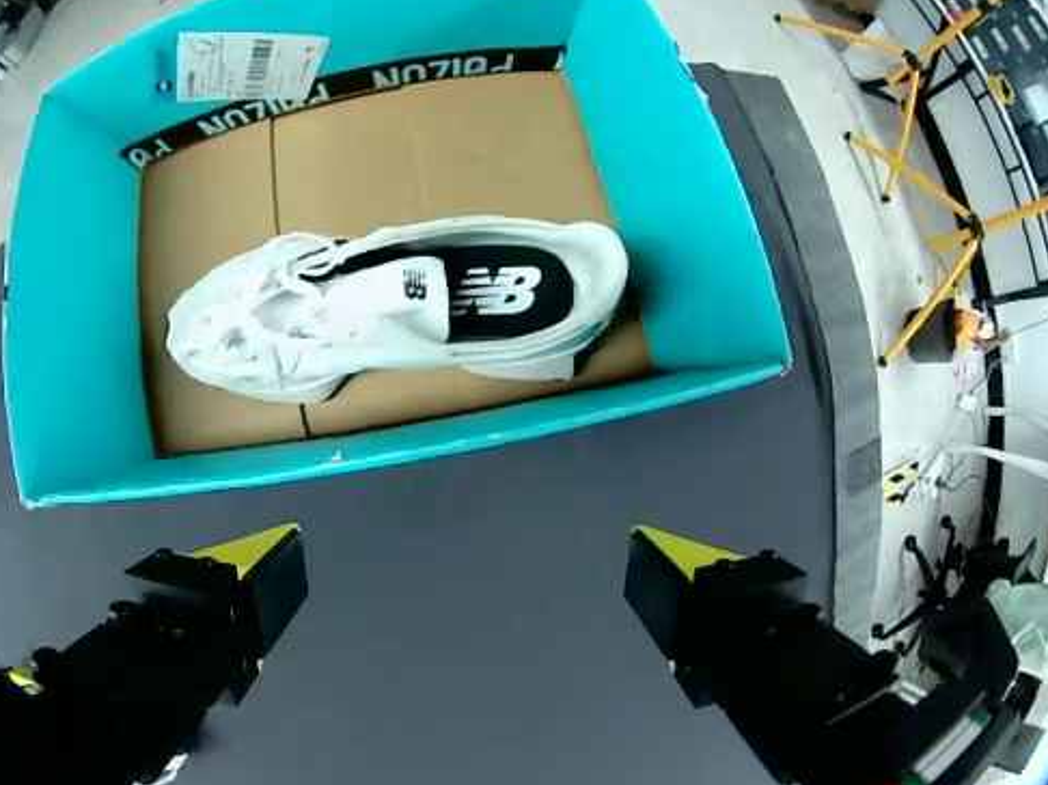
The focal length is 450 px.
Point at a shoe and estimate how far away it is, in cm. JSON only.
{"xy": [494, 296], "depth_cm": 26.9}
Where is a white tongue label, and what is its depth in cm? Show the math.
Location: (408, 292)
Edges: (328, 299), (447, 299)
Span in the image = 447 - 328 = 119 px
True span ≈ 6.3 cm
Depth = focal length × true span / span in the image = 450 × 6.3 / 119 = 23.8 cm
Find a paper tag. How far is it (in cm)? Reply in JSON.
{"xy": [223, 65], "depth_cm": 23.4}
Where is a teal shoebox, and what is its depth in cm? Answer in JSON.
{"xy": [404, 11], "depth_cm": 23.4}
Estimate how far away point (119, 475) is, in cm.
21.6
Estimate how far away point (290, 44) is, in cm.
23.7
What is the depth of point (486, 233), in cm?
24.7
